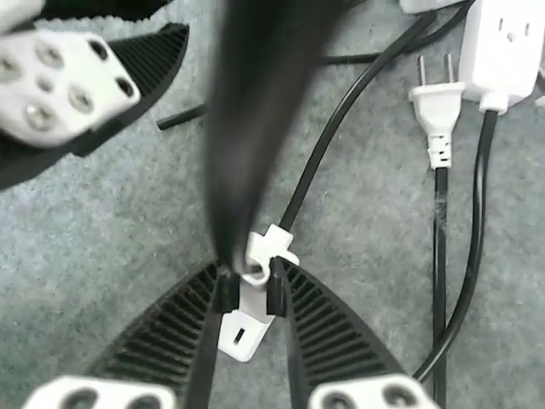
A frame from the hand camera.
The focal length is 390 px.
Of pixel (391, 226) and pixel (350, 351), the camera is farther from pixel (391, 226).
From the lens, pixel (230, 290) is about 4.6 inches away.
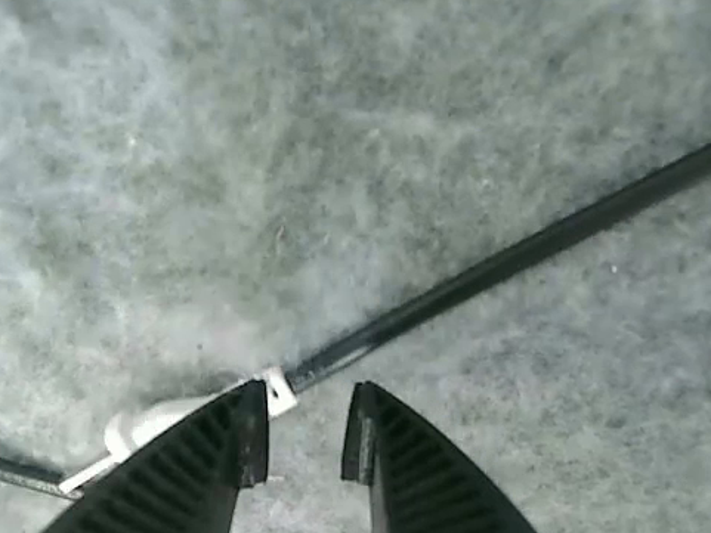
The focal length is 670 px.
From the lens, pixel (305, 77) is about 4.8 inches away.
